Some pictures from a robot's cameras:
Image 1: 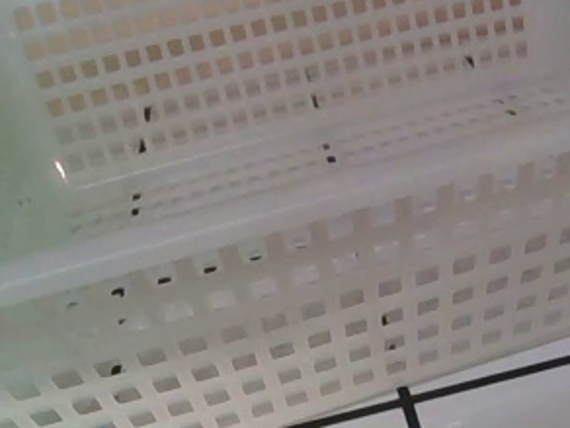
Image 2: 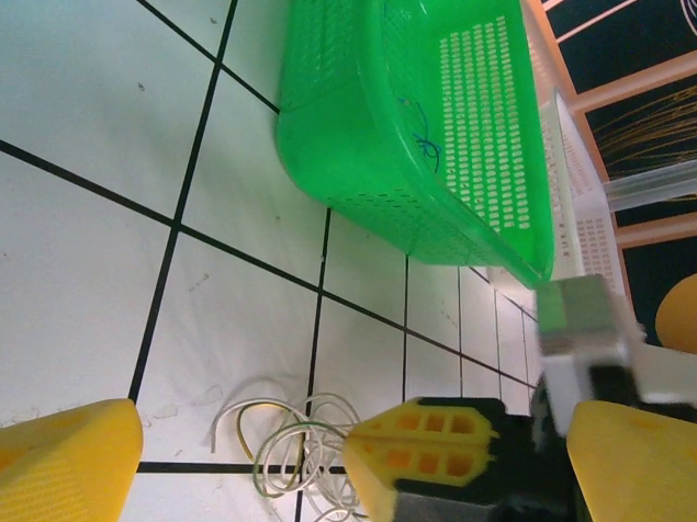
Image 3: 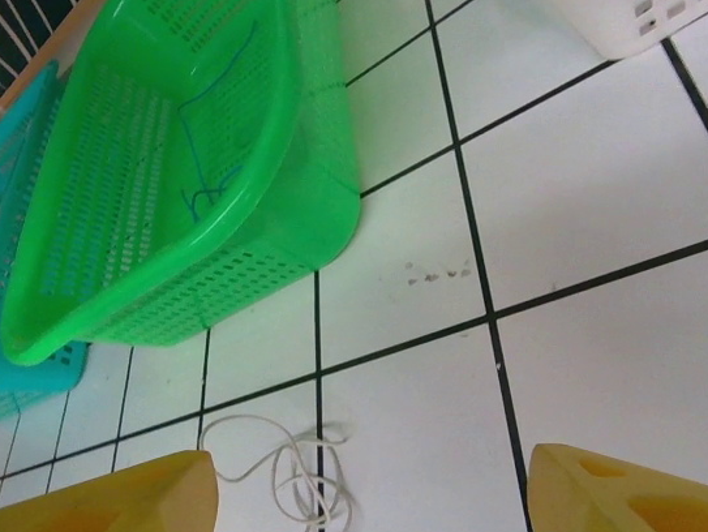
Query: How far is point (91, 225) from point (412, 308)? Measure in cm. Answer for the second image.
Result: approximately 24.5 cm
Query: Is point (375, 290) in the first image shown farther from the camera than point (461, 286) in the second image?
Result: no
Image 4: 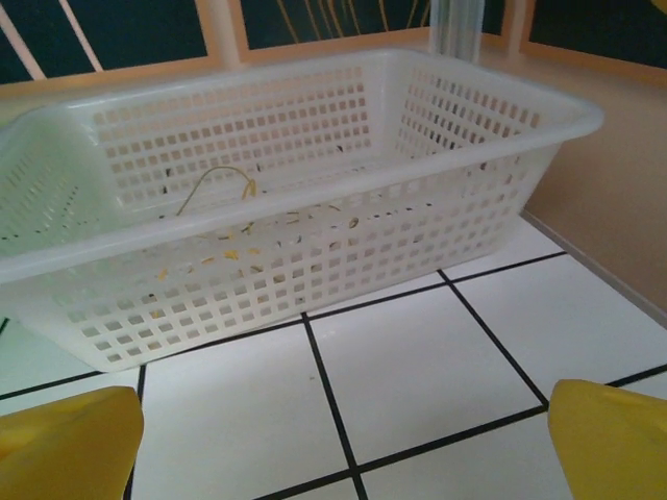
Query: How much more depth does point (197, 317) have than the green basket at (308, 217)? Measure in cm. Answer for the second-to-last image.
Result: approximately 6.2 cm
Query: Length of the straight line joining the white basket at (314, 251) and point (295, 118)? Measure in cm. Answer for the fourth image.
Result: approximately 23.5 cm
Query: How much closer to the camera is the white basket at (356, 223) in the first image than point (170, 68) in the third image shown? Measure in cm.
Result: 33.0 cm
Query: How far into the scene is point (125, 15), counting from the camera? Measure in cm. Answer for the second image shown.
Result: approximately 19.6 cm
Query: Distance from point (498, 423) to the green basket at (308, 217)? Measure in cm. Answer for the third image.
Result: approximately 13.0 cm
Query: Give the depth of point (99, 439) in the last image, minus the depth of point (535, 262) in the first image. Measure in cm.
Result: -12.9 cm
